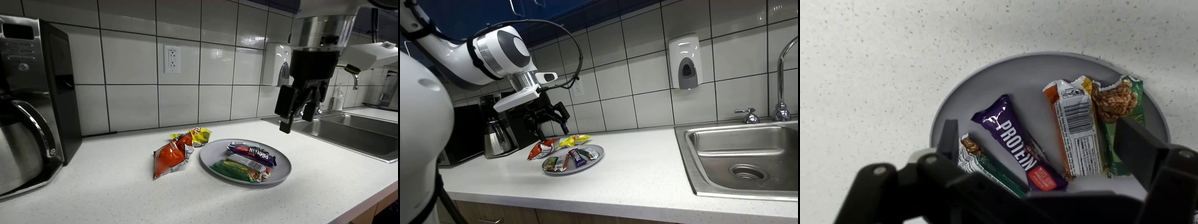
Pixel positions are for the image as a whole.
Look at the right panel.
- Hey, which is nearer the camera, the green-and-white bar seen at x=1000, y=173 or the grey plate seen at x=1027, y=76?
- The grey plate.
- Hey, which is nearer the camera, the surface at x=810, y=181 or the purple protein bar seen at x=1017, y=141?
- The purple protein bar seen at x=1017, y=141.
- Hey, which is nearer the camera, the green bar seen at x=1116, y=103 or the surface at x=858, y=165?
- The green bar seen at x=1116, y=103.
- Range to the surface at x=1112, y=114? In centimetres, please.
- Approximately 28.4 centimetres.
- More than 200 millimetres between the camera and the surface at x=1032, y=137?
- Yes.
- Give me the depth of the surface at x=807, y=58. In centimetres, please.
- Approximately 31.7 centimetres.
